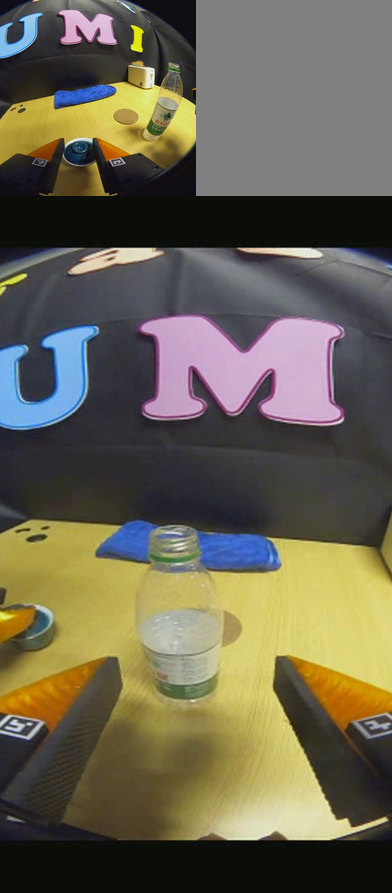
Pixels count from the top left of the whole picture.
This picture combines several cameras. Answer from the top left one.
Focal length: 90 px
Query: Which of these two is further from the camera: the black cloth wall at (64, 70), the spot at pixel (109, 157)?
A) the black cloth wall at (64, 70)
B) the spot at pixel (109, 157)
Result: A
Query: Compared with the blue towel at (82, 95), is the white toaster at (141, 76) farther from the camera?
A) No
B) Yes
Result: B
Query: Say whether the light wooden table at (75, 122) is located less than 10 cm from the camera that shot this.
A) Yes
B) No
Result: B
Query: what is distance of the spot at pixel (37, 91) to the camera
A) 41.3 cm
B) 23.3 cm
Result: A
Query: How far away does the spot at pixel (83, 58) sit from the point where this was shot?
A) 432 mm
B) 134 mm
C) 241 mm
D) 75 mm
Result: A
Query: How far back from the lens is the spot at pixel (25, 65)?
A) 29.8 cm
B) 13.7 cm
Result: A
